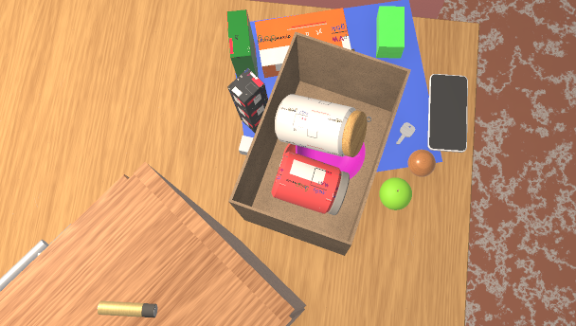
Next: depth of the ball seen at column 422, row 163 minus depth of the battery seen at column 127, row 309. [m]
Roughly 0.640 metres farther from the camera.

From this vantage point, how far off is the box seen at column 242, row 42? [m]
1.072 metres, roughly.

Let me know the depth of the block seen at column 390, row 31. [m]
I'd say 1.176 metres.

